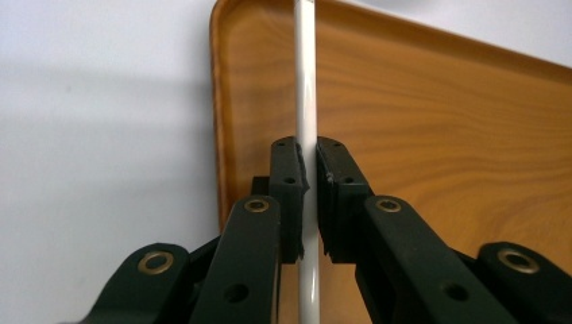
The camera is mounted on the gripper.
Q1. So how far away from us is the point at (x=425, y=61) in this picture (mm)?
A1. 181 mm.

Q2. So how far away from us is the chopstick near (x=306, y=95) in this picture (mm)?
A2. 102 mm.

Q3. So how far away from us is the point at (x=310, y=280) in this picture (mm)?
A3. 90 mm.

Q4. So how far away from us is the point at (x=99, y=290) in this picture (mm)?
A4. 86 mm.

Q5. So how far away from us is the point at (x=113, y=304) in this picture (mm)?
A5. 49 mm.

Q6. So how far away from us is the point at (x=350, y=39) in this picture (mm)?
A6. 158 mm.

